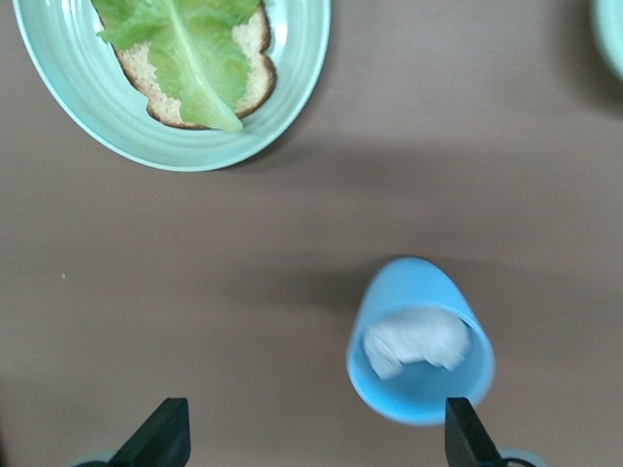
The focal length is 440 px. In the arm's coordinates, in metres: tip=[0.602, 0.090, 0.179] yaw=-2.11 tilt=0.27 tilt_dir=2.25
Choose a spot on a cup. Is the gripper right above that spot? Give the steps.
Cup: pixel (411, 398)
Going straight down, the gripper lands at: (353, 246)
Error right in the image: about 0.042 m
Error up in the image: about -0.075 m
Image right, in the arm's axes = (cos(yaw), sin(yaw)) = (cos(-2.11), sin(-2.11)) = (-0.513, -0.858)
Image up, in the arm's axes = (-sin(yaw), cos(yaw)) = (0.858, -0.513)
Move = error right * image right + error up * image up = 0.042 * (-0.513, -0.858) + (-0.075) * (0.858, -0.513) = (-0.086, 0.002) m
Goal = tip + move = (0.602, 0.090) + (-0.086, 0.002) = (0.516, 0.092) m
Distance to move = sqrt((-0.086)^2 + 0.002^2) = 0.086 m
Lined up (within 0.02 m)? 0.086 >= 0.02, so no
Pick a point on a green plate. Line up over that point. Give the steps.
Green plate: pixel (78, 66)
Going straight down, the gripper lands at: (353, 246)
Error right in the image: about -0.185 m
Error up in the image: about 0.132 m
Image right, in the arm's axes = (cos(yaw), sin(yaw)) = (cos(-2.11), sin(-2.11)) = (-0.513, -0.858)
Image up, in the arm's axes = (-sin(yaw), cos(yaw)) = (0.858, -0.513)
Move = error right * image right + error up * image up = -0.185 * (-0.513, -0.858) + 0.132 * (0.858, -0.513) = (0.208, 0.091) m
Goal = tip + move = (0.602, 0.090) + (0.208, 0.091) = (0.810, 0.181) m
Distance to move = sqrt(0.208^2 + 0.091^2) = 0.227 m
Lined up to begin with (within 0.02 m)? 0.227 >= 0.02, so no
